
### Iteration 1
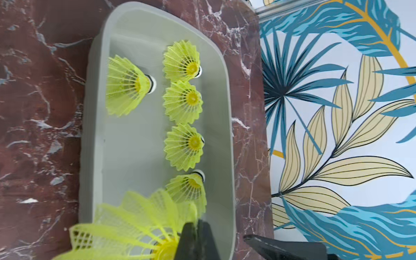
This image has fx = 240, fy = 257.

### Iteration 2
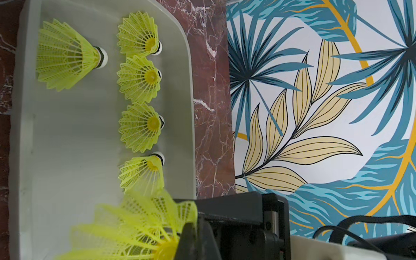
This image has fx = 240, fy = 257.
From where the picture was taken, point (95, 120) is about 11.7 in away.
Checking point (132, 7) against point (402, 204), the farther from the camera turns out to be point (402, 204).
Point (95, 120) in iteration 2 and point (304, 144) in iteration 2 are 23.4 in apart.
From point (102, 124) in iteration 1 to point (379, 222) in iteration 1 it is 28.6 in.
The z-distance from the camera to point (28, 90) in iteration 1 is 8.6 in.
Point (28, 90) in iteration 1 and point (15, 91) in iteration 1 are 0.4 in apart.
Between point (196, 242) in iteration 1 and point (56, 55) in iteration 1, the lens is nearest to point (196, 242) in iteration 1.
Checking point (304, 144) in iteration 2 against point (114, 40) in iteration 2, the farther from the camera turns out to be point (304, 144) in iteration 2.
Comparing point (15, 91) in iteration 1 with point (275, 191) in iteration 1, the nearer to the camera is point (15, 91) in iteration 1.
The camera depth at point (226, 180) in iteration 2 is 27.3 in.
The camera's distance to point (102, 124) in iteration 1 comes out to 8.5 in.
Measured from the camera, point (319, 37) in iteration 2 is 26.5 in away.
